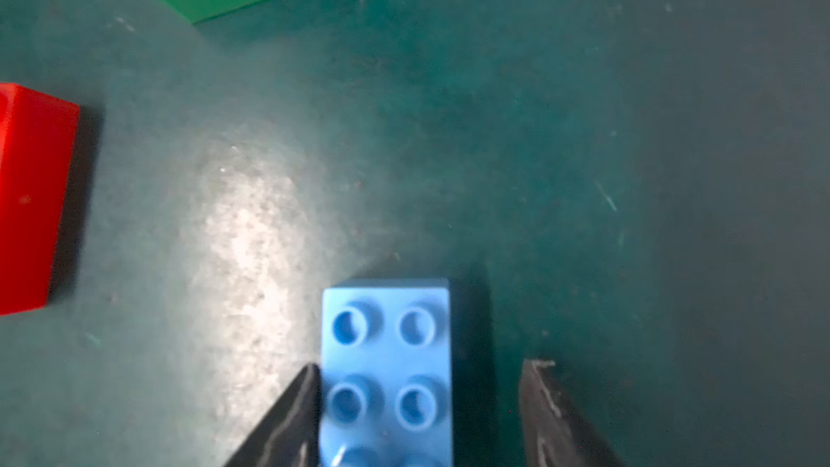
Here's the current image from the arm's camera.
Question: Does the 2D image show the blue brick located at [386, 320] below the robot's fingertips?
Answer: no

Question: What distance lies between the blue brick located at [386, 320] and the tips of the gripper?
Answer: 2.2 cm

